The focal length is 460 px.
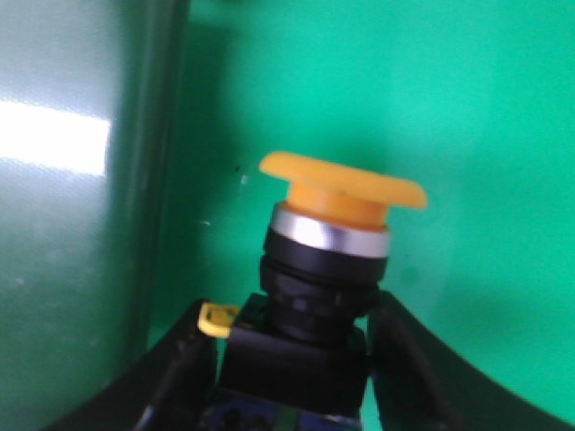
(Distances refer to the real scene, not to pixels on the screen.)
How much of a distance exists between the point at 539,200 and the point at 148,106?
0.591ft

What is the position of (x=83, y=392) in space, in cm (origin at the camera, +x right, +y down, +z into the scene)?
(-5.3, 4.6, 12.2)

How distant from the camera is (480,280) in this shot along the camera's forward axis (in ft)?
0.700

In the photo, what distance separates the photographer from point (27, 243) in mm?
116

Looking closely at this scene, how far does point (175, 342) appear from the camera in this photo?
91 mm

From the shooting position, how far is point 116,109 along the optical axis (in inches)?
4.58

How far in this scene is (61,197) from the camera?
0.116m

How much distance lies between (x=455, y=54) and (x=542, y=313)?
12.7 cm

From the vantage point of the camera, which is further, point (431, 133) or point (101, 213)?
point (431, 133)

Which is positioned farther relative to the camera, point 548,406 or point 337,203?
point 548,406

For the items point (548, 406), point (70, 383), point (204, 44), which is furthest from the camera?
point (548, 406)

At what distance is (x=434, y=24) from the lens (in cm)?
19.8

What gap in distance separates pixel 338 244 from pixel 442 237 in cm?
12.6

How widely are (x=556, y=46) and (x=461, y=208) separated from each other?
8.4cm

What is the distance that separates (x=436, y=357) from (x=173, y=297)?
0.129 m

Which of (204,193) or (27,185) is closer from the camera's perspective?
(27,185)

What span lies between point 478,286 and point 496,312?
1.6 centimetres

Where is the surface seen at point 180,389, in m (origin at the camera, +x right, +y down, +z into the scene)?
(-0.017, 0.028, 0.076)

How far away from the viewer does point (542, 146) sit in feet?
0.693

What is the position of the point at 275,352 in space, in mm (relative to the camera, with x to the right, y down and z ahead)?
(-2, 27, 93)

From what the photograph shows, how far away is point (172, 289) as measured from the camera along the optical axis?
0.190 metres

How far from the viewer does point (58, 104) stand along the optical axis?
114 millimetres

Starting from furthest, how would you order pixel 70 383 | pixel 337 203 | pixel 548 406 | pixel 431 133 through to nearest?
pixel 548 406 → pixel 431 133 → pixel 70 383 → pixel 337 203
